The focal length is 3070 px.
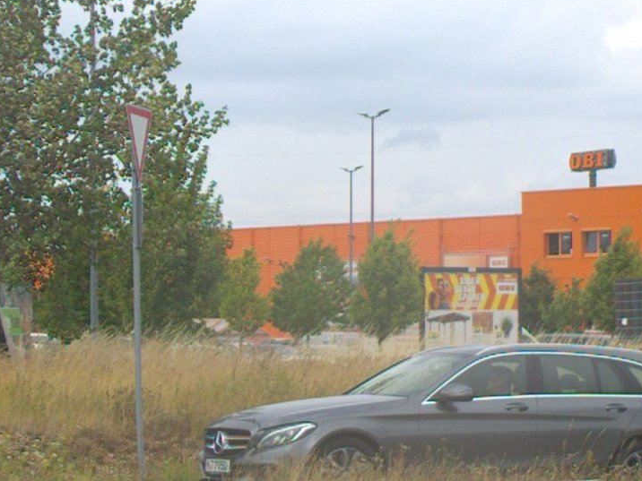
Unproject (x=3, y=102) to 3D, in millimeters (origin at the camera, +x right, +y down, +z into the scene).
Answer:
(-4518, -1949, 43641)

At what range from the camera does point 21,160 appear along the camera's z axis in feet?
148

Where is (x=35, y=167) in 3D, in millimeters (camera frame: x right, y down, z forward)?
(-4124, -1049, 44315)

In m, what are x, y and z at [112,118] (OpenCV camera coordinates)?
(-3.15, -1.83, 46.38)

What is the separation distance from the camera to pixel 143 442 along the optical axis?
32283 millimetres

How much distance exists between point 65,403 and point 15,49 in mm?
11471

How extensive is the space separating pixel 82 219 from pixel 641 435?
20.2 m

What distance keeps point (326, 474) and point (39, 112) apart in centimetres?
2264

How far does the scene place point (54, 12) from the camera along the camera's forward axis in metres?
45.6

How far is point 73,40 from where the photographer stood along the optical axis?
46.1 m

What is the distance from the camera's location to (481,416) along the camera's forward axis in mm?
25588

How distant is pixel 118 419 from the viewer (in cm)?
3266

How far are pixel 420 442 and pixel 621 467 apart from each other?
1887 millimetres

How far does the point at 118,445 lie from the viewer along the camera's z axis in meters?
32.0

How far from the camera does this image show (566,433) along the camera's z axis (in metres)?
26.0

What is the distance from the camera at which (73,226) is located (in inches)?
1842
